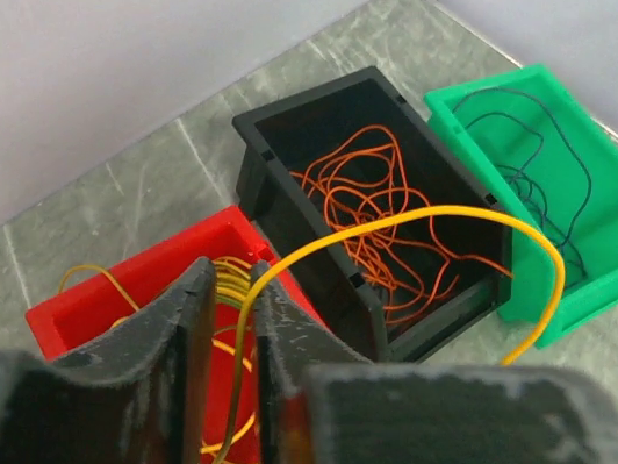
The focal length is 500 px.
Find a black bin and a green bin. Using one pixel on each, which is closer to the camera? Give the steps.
Black bin: pixel (295, 128), depth ≈ 34.0 cm
Green bin: pixel (490, 122), depth ≈ 40.7 cm
Comparison: 34.0 < 40.7
Closer: black bin
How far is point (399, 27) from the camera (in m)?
0.509
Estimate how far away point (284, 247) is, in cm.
33.5
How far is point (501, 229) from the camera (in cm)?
30.7
